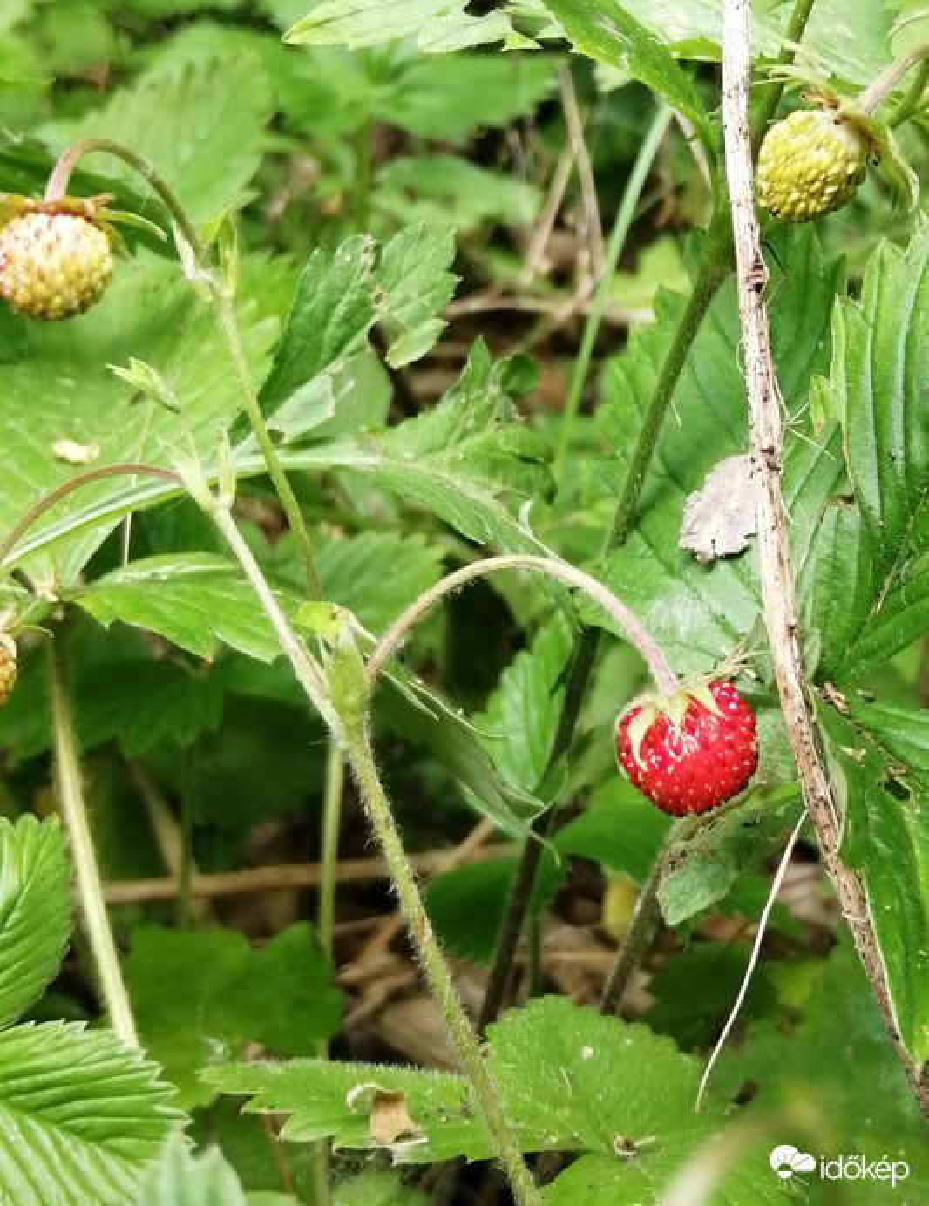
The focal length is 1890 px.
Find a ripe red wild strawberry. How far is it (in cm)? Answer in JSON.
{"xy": [689, 746], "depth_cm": 15.7}
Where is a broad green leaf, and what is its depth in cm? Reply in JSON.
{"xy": [532, 1077], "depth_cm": 18.5}
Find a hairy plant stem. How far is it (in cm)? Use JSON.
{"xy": [398, 865], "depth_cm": 15.6}
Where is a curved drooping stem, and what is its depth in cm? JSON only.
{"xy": [223, 323], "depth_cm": 17.7}
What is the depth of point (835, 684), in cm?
17.3
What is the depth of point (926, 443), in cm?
17.2
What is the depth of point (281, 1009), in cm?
21.7
